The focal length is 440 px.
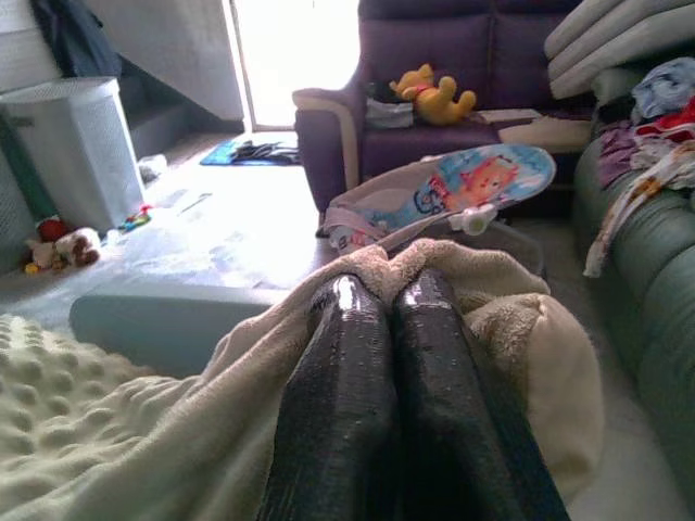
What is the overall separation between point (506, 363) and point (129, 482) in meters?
0.081

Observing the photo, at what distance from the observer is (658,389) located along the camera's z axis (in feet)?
2.735

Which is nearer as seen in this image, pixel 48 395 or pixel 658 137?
pixel 48 395

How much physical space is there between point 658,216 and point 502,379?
3.389 ft

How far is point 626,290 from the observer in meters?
0.950

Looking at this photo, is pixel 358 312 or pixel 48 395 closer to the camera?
pixel 358 312

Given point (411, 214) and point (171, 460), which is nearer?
point (171, 460)

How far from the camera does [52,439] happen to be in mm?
177

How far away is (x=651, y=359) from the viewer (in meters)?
0.854

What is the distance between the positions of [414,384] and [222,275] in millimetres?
1541

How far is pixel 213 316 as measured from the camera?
0.387 meters

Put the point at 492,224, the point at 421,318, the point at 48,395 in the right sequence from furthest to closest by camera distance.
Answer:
1. the point at 492,224
2. the point at 48,395
3. the point at 421,318

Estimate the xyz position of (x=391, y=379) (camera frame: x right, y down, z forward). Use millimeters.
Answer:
(6, 18, 62)

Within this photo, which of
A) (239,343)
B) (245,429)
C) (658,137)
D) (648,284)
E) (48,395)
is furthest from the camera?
(658,137)

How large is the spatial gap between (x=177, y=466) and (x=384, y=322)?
0.056m

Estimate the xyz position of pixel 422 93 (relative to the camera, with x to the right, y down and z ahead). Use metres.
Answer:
(0.270, -0.597, 1.645)

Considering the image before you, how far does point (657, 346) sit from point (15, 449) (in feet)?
3.162

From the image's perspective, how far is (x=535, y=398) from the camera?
0.080 metres

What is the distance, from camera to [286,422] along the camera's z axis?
0.060 meters

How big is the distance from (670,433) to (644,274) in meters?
0.295

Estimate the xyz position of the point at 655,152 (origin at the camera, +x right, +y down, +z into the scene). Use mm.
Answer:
(684, -228, 992)

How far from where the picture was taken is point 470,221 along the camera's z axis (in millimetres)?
1150

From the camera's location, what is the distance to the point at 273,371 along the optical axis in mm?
97
